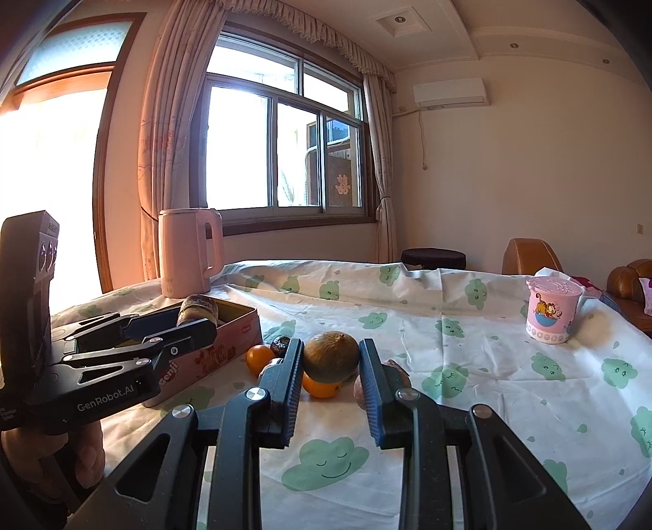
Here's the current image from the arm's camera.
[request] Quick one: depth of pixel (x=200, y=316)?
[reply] 16.1 centimeters
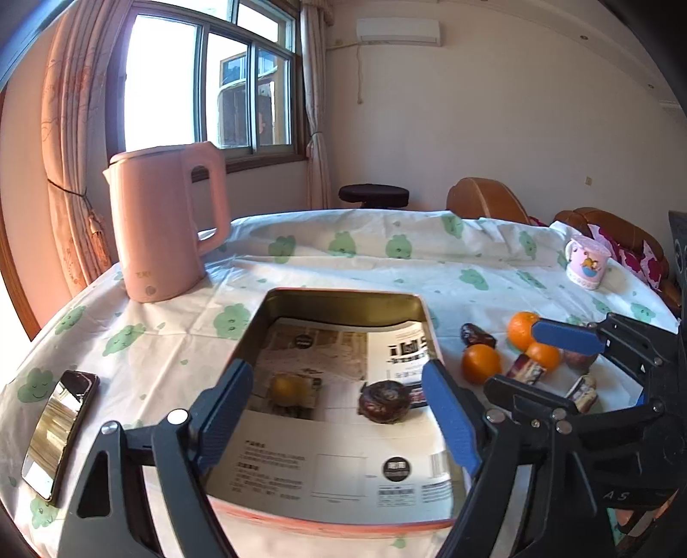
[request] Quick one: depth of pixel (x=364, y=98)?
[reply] 198.5 centimeters
